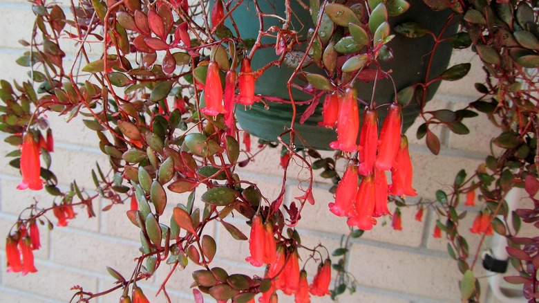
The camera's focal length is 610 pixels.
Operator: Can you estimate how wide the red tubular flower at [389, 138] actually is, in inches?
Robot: Probably around 0.4 inches.
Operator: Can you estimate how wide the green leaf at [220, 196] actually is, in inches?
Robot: Probably around 0.3 inches.
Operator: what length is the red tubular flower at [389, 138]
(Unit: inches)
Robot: Approximately 1.1 inches.
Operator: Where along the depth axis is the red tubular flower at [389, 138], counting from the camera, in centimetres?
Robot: It's about 26.9 centimetres away.
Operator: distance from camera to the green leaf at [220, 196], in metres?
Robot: About 0.278 metres from the camera.
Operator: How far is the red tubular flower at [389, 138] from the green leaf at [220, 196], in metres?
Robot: roughly 0.080 metres
